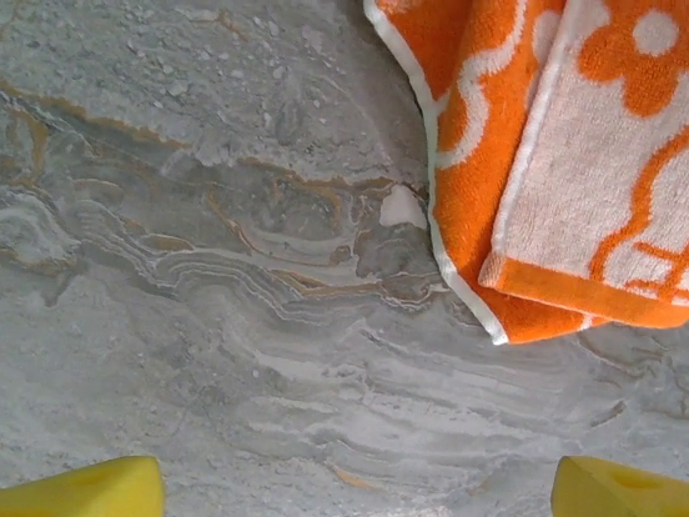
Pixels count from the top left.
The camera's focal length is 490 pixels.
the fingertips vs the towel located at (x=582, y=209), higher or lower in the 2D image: lower
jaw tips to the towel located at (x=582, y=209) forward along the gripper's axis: 123 mm
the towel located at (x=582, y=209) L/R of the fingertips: right
